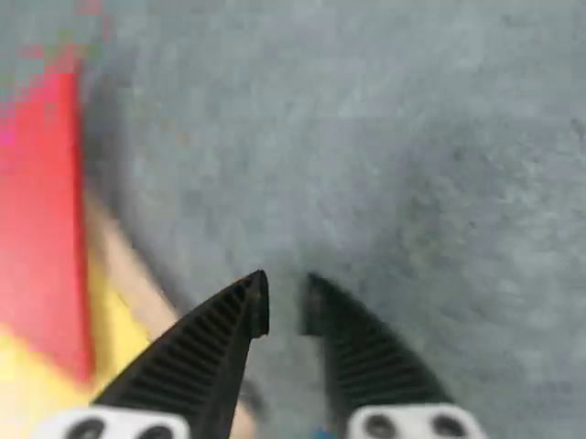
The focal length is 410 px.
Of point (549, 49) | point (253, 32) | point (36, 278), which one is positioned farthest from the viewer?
point (549, 49)

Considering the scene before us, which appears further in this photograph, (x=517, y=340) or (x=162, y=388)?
(x=517, y=340)

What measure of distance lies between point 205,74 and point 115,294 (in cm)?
8.9

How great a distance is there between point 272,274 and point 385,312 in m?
0.051

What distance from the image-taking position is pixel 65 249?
142 millimetres

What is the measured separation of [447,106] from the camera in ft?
0.609

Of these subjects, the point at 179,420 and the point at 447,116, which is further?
the point at 447,116

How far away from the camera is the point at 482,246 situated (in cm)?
18.7

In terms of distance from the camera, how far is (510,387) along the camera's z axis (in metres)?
0.188

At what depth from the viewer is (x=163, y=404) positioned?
0.078m

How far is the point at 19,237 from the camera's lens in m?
0.141

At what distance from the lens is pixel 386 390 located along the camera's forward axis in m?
0.083

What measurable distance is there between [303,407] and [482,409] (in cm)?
8.2

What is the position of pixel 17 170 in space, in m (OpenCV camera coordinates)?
(-0.092, -0.015, 0.142)

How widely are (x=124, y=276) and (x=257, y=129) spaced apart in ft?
0.246

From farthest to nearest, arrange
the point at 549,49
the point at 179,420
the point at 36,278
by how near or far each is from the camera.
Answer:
the point at 549,49 → the point at 36,278 → the point at 179,420

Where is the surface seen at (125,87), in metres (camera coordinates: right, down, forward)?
(-0.061, -0.047, 0.156)

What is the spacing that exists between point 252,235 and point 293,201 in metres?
0.022

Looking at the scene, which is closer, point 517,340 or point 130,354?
point 130,354

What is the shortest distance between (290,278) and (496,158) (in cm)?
10.9

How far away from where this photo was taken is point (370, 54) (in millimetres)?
178

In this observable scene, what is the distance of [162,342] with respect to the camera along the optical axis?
94mm

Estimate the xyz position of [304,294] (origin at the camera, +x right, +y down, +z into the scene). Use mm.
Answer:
(6, 33, 169)
